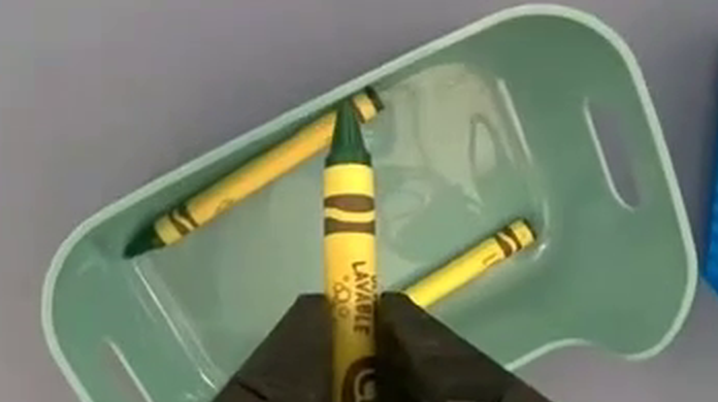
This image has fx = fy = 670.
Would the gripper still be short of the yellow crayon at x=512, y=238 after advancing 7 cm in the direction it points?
yes

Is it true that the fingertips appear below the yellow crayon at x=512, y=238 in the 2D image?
yes

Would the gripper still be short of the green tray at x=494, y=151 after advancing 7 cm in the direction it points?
yes

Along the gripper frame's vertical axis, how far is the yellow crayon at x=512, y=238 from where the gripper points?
down 3.0 cm

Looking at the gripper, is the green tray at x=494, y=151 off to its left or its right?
right

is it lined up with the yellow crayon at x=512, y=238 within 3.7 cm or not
no

